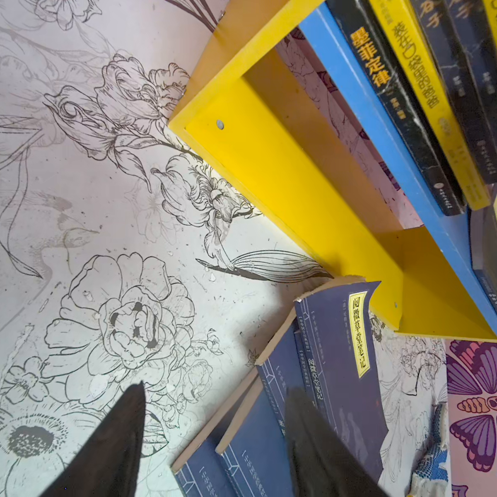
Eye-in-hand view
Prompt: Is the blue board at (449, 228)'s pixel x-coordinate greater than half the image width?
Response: Yes

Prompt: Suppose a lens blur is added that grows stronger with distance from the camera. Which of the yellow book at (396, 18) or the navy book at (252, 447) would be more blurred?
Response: The navy book

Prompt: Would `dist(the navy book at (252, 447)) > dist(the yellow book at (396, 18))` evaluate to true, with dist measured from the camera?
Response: Yes

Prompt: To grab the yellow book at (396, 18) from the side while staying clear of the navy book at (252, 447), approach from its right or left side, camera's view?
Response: Right

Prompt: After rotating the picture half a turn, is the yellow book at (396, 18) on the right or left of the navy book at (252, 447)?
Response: Left

